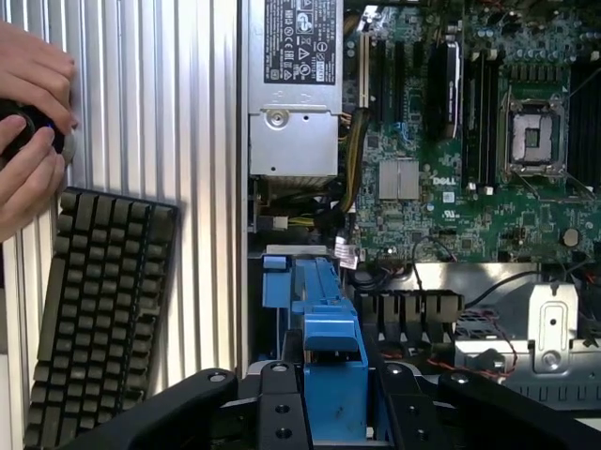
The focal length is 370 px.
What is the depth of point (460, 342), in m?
0.347
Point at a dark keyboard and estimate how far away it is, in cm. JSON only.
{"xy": [114, 243], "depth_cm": 39.9}
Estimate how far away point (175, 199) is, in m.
0.431
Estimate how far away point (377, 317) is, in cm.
34.7
